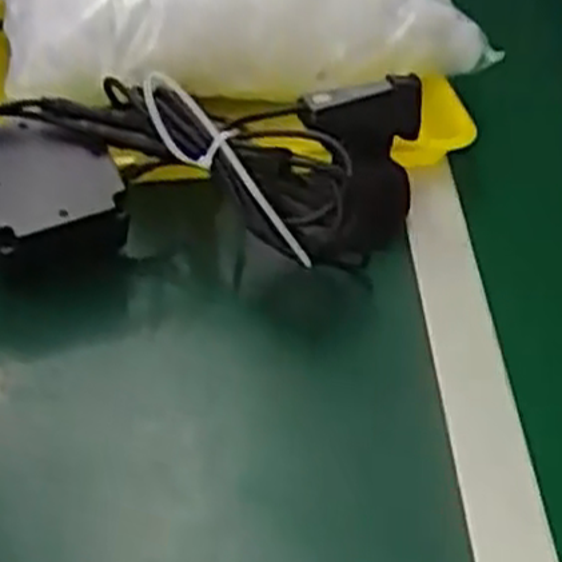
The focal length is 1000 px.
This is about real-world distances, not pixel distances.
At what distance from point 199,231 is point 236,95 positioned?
12.8cm

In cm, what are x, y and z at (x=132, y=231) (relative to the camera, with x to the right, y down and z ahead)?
(-9.4, -3.1, 64.0)

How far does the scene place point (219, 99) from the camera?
710 millimetres

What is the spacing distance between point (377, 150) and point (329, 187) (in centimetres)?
9.6

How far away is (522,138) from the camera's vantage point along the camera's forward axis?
859mm

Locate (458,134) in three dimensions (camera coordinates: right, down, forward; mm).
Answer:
(123, -101, 693)

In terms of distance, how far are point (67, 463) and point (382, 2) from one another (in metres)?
0.401

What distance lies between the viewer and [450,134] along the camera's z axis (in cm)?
69.2

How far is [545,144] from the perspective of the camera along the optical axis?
878 millimetres

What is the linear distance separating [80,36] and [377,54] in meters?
0.205

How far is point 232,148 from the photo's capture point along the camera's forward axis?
23.77 inches

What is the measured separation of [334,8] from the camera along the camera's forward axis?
2.398 ft

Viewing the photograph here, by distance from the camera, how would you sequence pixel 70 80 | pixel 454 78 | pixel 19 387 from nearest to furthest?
pixel 19 387 < pixel 70 80 < pixel 454 78

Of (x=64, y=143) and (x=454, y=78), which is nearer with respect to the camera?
(x=64, y=143)

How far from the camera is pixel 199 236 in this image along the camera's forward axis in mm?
627

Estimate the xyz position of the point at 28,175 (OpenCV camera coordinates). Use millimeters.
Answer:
(-143, -59, 578)

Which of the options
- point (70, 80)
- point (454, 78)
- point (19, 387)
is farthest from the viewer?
point (454, 78)

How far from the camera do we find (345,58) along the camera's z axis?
2.417 feet

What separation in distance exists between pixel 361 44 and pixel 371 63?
1.7 cm

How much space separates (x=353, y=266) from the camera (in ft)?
1.997

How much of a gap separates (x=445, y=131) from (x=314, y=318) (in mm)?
187

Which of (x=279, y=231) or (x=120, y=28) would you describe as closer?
(x=279, y=231)

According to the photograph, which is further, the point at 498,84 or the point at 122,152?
the point at 498,84
